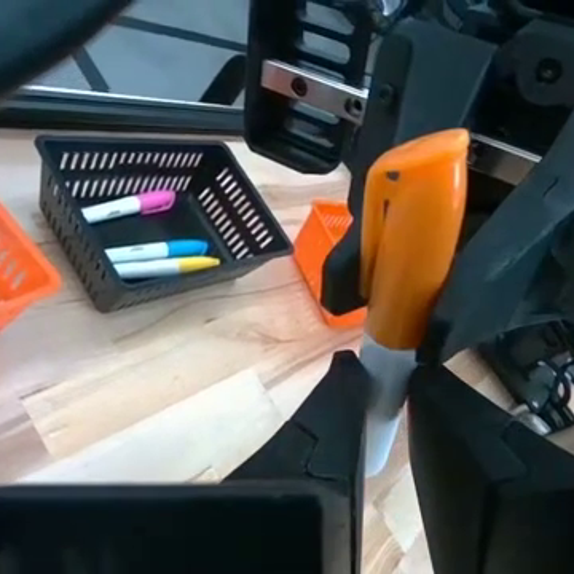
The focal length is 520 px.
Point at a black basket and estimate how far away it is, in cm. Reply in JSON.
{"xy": [99, 169], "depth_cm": 34.8}
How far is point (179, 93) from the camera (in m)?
2.072
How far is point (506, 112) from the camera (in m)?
0.143
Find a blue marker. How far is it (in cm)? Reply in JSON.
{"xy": [184, 247], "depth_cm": 38.3}
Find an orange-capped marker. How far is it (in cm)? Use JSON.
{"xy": [413, 198], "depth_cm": 7.9}
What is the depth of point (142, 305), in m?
0.348
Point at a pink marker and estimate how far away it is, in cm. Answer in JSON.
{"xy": [152, 201], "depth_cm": 38.9}
